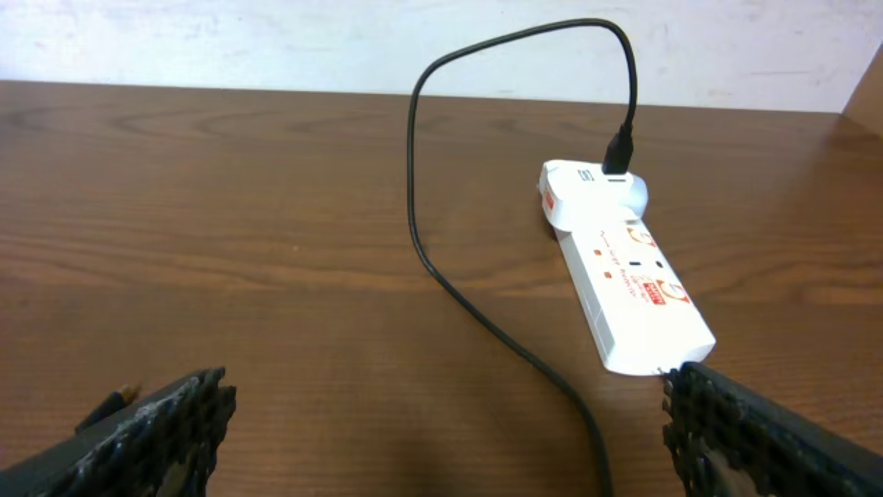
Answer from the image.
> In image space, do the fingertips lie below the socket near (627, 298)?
Yes.
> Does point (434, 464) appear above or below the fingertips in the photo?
In the photo, point (434, 464) is below the fingertips.
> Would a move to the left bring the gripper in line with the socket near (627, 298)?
no
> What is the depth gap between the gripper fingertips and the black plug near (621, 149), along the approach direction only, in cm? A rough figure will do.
Looks like 23 cm.
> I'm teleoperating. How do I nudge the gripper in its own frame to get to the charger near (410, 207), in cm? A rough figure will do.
It's 2 cm left, 5 cm down and 26 cm forward.
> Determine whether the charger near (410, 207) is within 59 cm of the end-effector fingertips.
yes
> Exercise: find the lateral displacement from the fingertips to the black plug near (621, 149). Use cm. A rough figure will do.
12 cm right.
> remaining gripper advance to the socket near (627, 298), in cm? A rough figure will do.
That'd be 15 cm.
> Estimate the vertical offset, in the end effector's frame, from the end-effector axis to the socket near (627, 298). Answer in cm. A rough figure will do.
The up/down move of the end effector in its own frame that lines it up with the socket near (627, 298) is 6 cm down.
